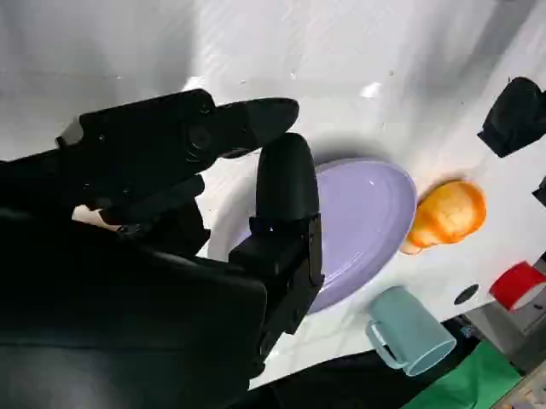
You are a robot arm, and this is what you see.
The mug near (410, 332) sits four hundred twenty-one millimetres from the camera.
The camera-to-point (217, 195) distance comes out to two hundred forty-eight millimetres.
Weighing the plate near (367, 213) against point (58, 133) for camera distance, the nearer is point (58, 133).
